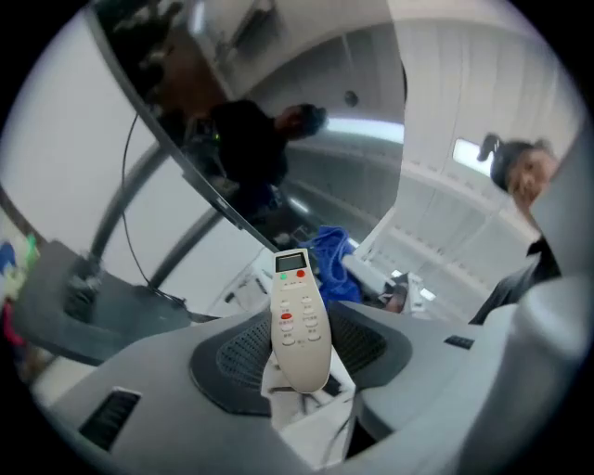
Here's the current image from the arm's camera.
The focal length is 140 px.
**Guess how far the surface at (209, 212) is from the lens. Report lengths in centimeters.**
Close to 31.6 centimeters.

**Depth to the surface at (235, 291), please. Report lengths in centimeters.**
Its depth is about 97.3 centimeters.

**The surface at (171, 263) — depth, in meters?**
Its depth is about 0.299 meters.

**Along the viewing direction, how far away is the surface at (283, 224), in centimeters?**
29.6 centimeters or so.

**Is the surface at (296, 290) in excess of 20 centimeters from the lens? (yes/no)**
no

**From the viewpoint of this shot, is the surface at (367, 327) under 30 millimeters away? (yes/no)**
no

